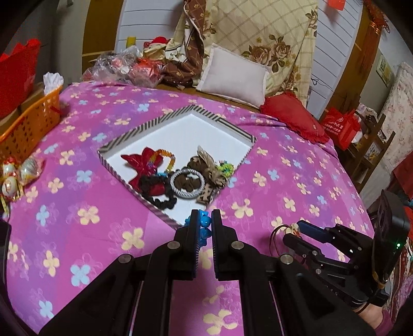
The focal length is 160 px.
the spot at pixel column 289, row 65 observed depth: 28.9 in
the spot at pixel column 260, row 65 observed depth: 32.7 in
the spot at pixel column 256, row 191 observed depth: 13.0 in
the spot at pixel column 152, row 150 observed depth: 11.9 in
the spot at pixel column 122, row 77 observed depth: 25.4 in
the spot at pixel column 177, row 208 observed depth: 10.2 in
